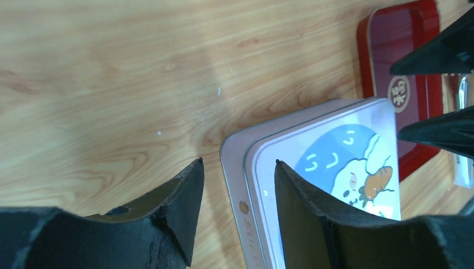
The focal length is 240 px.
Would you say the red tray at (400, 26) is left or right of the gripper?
Right
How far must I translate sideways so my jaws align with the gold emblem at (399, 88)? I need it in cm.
23.1 centimeters to the right
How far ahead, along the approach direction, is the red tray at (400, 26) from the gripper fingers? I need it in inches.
Approx. 9.9 inches
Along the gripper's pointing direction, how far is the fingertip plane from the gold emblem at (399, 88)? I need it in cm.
Approx. 19.5 centimeters
